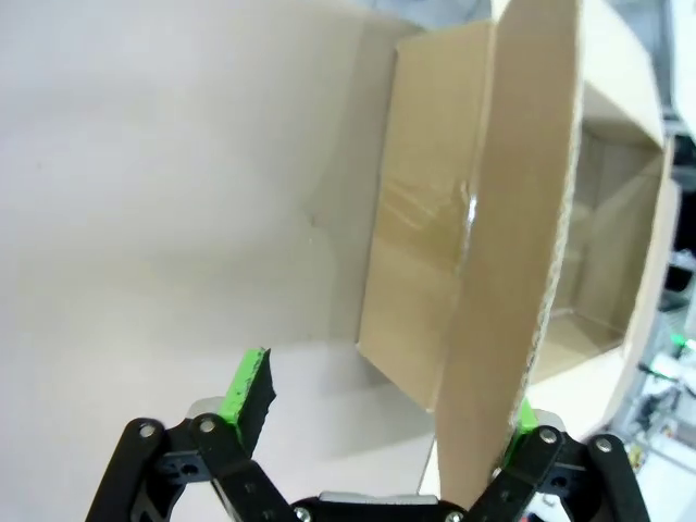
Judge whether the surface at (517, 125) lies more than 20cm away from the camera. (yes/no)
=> no
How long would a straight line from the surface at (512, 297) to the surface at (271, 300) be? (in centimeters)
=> 19.3
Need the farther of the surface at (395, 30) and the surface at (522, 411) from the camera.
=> surface at (395, 30)
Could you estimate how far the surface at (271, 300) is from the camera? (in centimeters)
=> 28.2
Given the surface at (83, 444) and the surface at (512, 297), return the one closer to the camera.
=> surface at (512, 297)
